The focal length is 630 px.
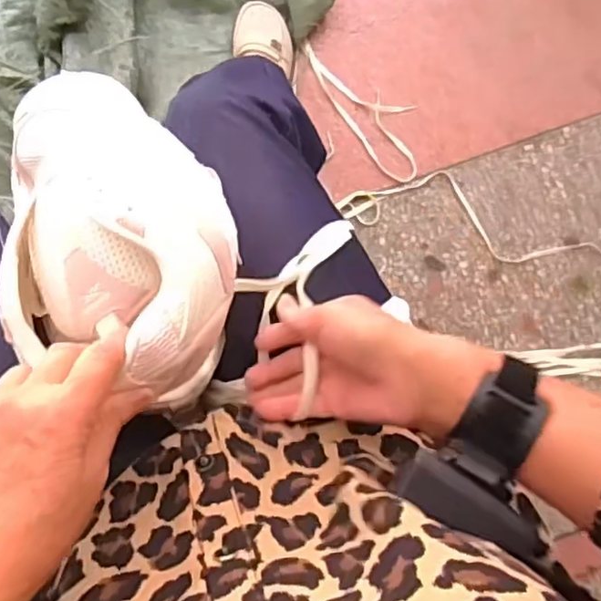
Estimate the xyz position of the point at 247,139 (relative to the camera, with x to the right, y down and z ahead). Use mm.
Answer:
(-41, -124, 477)

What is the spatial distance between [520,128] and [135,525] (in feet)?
2.816

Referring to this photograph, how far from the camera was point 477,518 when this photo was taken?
1.077 feet

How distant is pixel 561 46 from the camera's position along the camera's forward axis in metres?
1.006

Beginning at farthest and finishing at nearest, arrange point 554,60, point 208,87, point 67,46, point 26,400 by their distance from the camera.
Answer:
1. point 554,60
2. point 67,46
3. point 208,87
4. point 26,400

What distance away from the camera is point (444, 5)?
3.130 feet

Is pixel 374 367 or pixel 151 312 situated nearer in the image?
pixel 151 312

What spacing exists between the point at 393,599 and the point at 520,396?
0.131m

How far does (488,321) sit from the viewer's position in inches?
37.21

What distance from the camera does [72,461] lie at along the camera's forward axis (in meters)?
0.276

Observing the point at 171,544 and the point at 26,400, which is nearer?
the point at 26,400

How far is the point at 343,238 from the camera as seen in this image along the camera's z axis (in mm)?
446

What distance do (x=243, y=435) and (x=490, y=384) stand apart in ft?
0.502

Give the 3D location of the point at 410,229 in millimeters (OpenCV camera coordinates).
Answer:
(163, -107, 944)

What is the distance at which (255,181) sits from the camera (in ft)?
1.536

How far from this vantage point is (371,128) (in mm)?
942

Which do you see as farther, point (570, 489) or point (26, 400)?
point (570, 489)

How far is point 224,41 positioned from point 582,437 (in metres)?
0.797

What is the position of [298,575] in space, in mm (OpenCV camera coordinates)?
(-1, 119, 288)

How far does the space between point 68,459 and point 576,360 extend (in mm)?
849

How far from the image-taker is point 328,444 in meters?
0.402

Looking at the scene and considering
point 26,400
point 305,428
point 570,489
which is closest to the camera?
point 26,400

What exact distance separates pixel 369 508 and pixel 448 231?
0.698m
